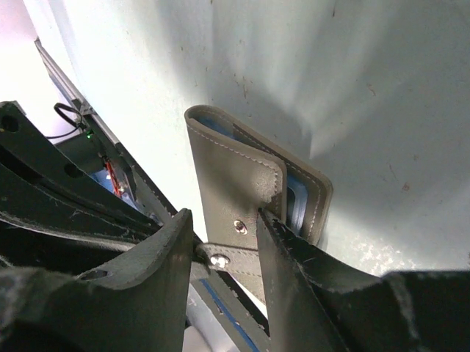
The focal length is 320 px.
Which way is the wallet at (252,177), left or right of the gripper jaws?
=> Right.
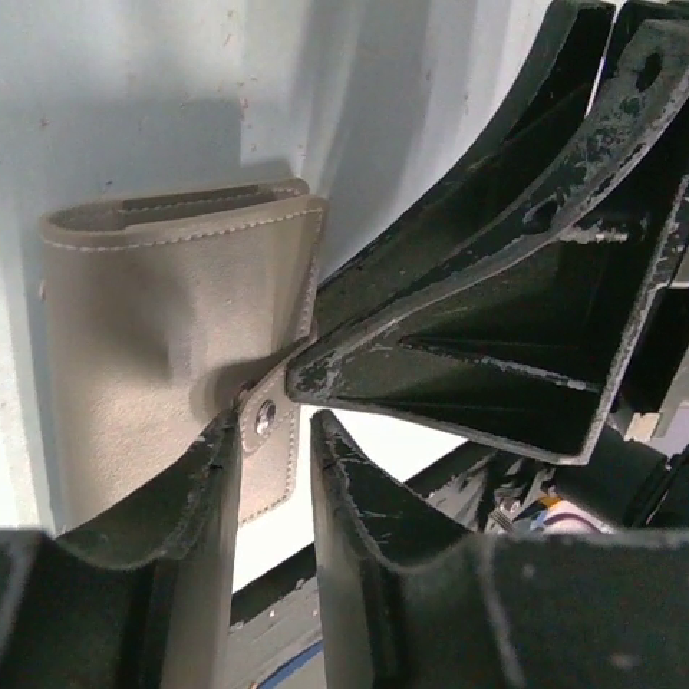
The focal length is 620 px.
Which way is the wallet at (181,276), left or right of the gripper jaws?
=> Left.
